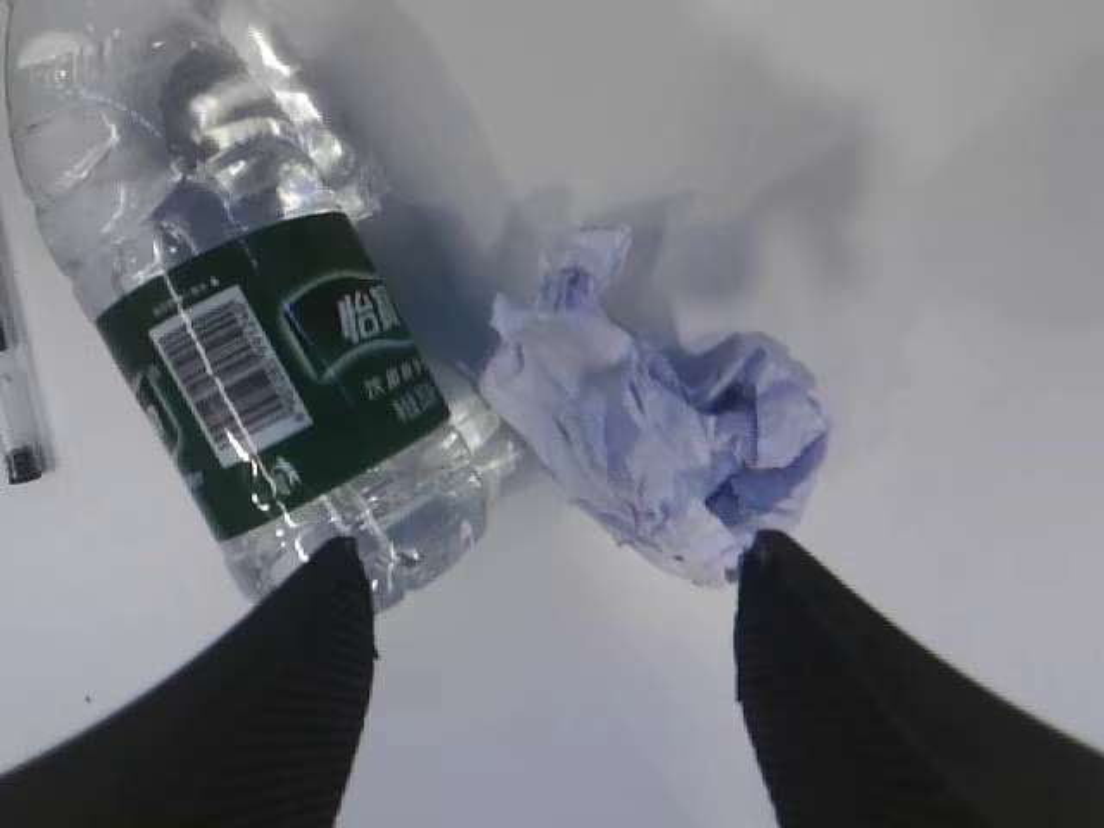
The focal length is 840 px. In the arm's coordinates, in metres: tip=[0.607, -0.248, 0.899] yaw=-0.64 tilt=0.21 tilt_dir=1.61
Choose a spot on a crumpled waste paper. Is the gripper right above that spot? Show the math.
Crumpled waste paper: pixel (664, 432)
Spot straight below the gripper: (571, 458)
Gap right in the image ≈ 0.018 m
Gap up in the image ≈ 0.005 m
Image right, in the arm's axes = (cos(yaw), sin(yaw)) = (cos(-0.64), sin(-0.64)) = (0.802, -0.597)
Image up, in the arm's axes = (-sin(yaw), cos(yaw)) = (0.597, 0.802)
Move = gap right × image right + gap up × image up = 0.018 × (0.802, -0.597) + 0.005 × (0.597, 0.802) = (0.017, -0.007) m
Target = tip + move = (0.607, -0.248) + (0.017, -0.007) = (0.624, -0.255) m
Distance to move = √(0.017² + (-0.007)²) = 0.018 m
Lined up (within 0.02 m)? 0.018 < 0.02, so yes
